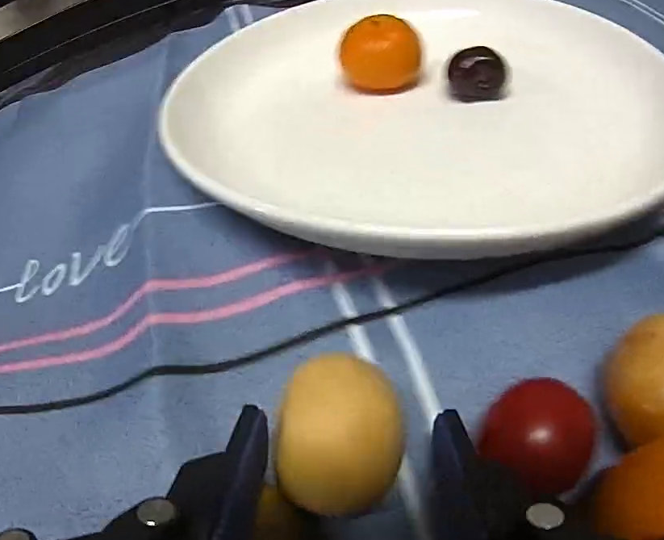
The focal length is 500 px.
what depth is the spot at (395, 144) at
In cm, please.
around 21.5 cm
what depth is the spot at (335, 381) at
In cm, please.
around 10.8 cm
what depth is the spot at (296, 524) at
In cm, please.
around 11.0 cm
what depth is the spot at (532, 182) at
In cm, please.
around 18.6 cm
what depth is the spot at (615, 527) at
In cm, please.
around 7.9 cm
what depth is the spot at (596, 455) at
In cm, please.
around 11.7 cm
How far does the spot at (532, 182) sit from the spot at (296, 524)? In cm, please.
around 15.2 cm
